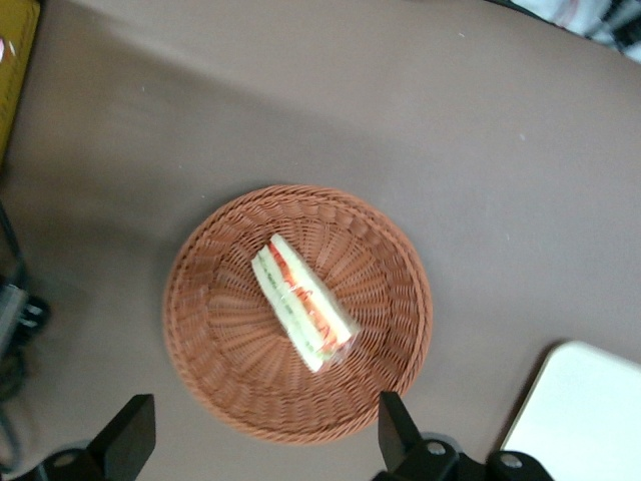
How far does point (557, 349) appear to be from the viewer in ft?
1.608

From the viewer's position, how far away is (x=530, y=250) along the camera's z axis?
478 millimetres

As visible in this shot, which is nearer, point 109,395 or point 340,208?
point 340,208

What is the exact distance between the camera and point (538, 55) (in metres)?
0.450

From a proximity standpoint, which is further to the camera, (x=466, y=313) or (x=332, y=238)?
(x=466, y=313)

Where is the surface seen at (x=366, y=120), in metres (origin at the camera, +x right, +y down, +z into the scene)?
(0.050, -0.146, 0.453)

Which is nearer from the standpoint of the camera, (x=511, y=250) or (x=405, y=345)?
(x=405, y=345)

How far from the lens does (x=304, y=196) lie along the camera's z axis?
40.5cm

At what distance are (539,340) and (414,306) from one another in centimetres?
19.2

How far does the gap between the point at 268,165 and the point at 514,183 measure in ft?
0.970

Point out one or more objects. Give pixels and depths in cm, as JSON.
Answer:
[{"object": "basket", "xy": [231, 372], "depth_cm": 46.6}, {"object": "tray", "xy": [591, 422], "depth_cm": 50.8}, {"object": "sandwich", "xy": [302, 304], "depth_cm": 37.3}]

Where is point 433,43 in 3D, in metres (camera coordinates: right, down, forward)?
(0.126, -0.233, 0.445)

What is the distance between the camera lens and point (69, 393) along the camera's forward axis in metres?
0.483

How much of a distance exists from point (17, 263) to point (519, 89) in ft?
2.057

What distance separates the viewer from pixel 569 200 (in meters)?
0.472

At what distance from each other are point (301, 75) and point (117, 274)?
32.1 centimetres

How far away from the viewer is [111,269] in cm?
46.5

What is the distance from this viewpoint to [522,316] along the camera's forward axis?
19.25 inches
